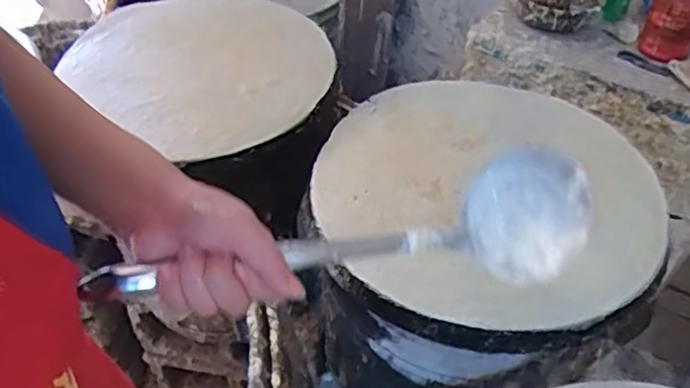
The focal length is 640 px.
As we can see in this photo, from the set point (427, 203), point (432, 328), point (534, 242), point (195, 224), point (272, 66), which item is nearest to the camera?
point (195, 224)

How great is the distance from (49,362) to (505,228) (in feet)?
1.00

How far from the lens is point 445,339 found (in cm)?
61.4

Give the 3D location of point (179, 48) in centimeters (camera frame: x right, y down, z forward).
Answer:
(-24.0, -21.0, 92.7)

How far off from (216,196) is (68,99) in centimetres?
12.9

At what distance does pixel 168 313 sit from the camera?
1081 millimetres

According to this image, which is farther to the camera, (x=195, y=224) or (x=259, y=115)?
(x=259, y=115)

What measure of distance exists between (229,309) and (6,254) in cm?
14.0

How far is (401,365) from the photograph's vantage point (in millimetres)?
708

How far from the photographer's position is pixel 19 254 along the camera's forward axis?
0.976 ft

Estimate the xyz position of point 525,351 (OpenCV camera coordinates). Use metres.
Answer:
(0.173, 0.150, 0.613)

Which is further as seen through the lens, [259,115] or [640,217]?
[259,115]

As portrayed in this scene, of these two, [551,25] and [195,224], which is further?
[551,25]

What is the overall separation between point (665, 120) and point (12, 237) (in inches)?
33.76

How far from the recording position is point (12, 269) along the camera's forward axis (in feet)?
0.95

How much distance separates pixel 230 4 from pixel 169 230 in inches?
27.04

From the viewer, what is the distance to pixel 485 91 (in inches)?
33.44

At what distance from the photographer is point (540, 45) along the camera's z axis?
38.37 inches

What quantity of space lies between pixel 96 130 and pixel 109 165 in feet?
0.10

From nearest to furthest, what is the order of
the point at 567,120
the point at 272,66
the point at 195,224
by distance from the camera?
the point at 195,224 < the point at 567,120 < the point at 272,66

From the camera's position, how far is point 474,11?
176.5cm

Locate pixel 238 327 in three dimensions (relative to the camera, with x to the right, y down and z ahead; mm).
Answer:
(-178, 225, 1074)

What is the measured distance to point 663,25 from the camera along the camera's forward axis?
906 mm
